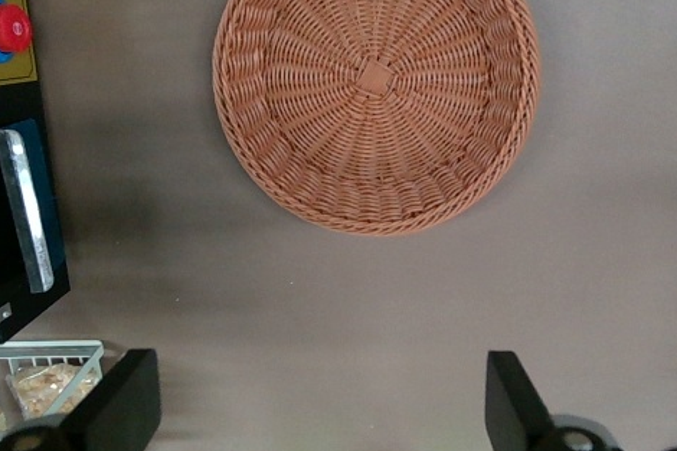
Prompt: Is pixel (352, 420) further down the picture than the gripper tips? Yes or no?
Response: yes

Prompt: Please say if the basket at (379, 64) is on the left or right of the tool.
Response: right

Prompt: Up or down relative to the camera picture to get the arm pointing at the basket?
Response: up

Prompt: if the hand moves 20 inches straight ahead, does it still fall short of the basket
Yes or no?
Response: no

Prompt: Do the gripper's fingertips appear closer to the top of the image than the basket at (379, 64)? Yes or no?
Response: no

